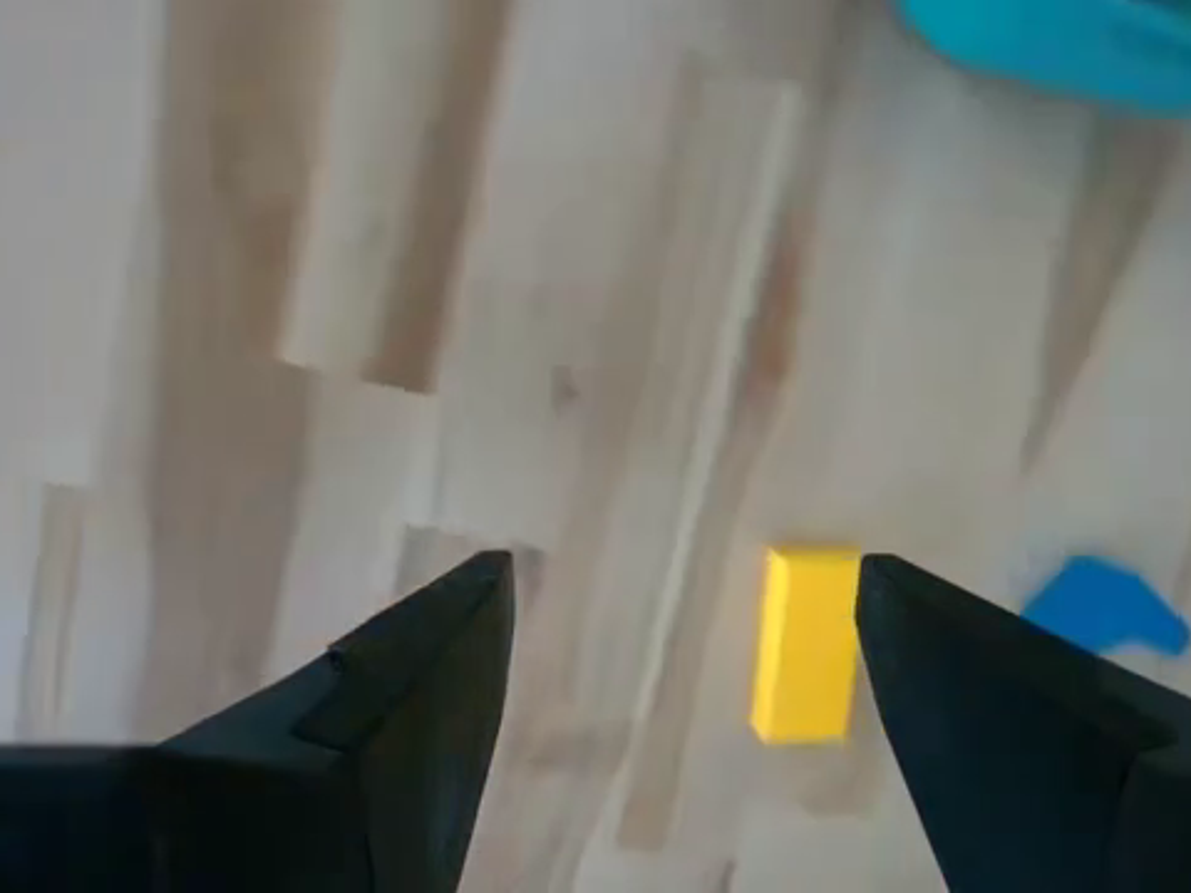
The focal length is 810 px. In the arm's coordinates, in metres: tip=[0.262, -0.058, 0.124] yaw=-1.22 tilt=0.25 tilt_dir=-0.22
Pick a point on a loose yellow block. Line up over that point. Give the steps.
Loose yellow block: pixel (807, 648)
Spot straight below the gripper: (601, 453)
Offset right in the picture: about 0.063 m
Offset up in the picture: about -0.063 m
Picture right, in the arm's axes = (cos(yaw), sin(yaw)) = (cos(-1.22), sin(-1.22)) = (0.344, -0.939)
Picture up, in the arm's axes = (-sin(yaw), cos(yaw)) = (0.939, 0.344)
Move = offset right * picture right + offset up * picture up = 0.063 * (0.344, -0.939) + (-0.063) * (0.939, 0.344) = (-0.037, -0.081) m
Goal = tip + move = (0.262, -0.058) + (-0.037, -0.081) = (0.225, -0.139) m
Distance to move = sqrt((-0.037)^2 + (-0.081)^2) = 0.089 m
Lined up to begin with (within 0.02 m)? 0.089 >= 0.02, so no
